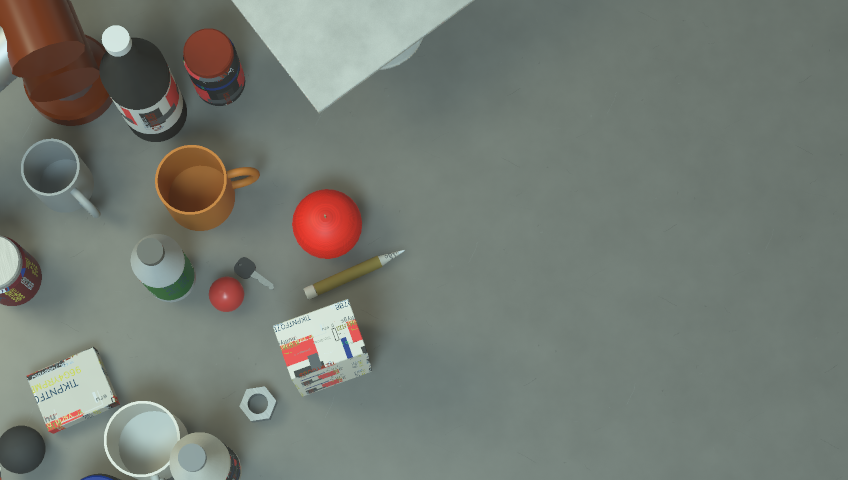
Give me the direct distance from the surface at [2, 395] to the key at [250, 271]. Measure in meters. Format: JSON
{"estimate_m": 0.33}
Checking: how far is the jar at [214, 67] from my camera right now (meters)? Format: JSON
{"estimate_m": 2.14}
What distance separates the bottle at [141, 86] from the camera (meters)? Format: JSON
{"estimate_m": 2.06}
